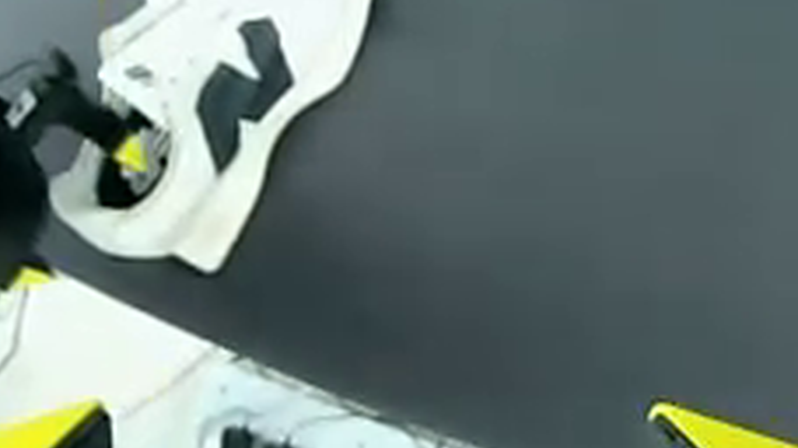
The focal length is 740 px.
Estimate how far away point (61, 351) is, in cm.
156.1
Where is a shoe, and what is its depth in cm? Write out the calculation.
Position in the image: (250, 29)
Edges: (141, 8), (302, 115)
Size in pixels = sqrt((302 - 141)**2 + (115 - 8)**2) = 193 px
True size ~ 12.3 cm
Distance = focal length * true size / size in pixels = 740 * 12.3 / 193 = 47.2 cm
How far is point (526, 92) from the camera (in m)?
0.434
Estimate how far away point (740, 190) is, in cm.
37.4
